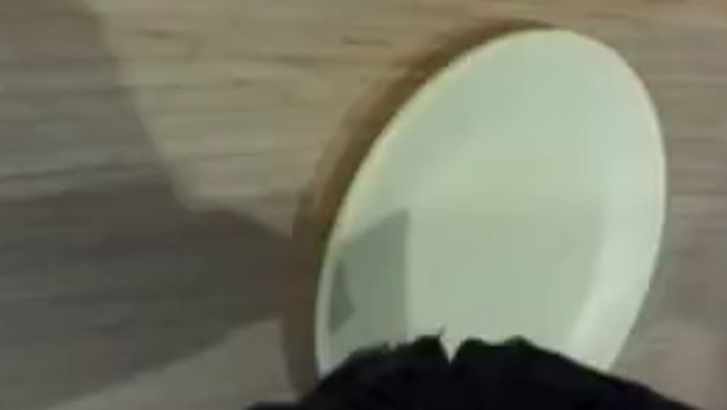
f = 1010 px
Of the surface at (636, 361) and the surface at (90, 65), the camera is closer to the surface at (90, 65).
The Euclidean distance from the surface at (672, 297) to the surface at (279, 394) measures 144 mm.
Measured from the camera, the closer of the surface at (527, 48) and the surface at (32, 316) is the surface at (32, 316).
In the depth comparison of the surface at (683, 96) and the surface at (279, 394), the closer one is the surface at (279, 394).
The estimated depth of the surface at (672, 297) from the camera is 318 mm.
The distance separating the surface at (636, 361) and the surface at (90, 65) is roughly 203 mm.
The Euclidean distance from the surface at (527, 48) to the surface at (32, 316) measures 125 mm.
